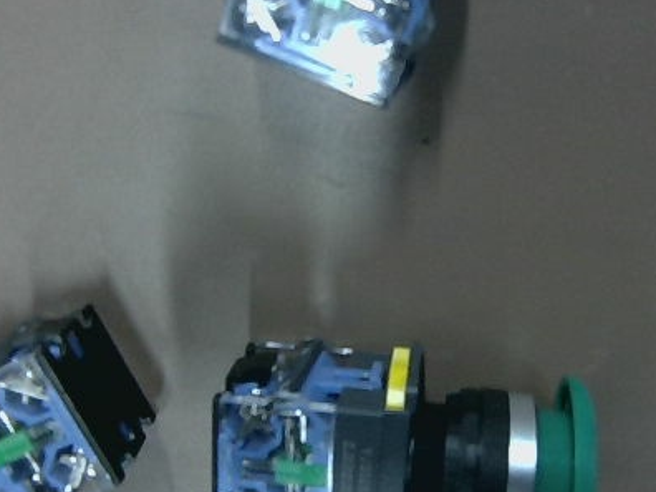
Q1. 7.5 centimetres: is the green button at x=403, y=456 farther than that from the camera? (Y/N)
A1. Y

Q2. Range to point x=570, y=111?
A2. 16.1 centimetres

Q3. Now find how far the green button at x=403, y=456 is from point x=192, y=247.
A3. 6.6 centimetres

Q4. Point x=570, y=111 is how far from point x=53, y=156?
A4. 11.3 centimetres

Q5. distance camera point x=192, y=247
A5. 17.8 centimetres

Q6. Please report the distance between the lens and point x=299, y=303.
A6. 18.0 centimetres

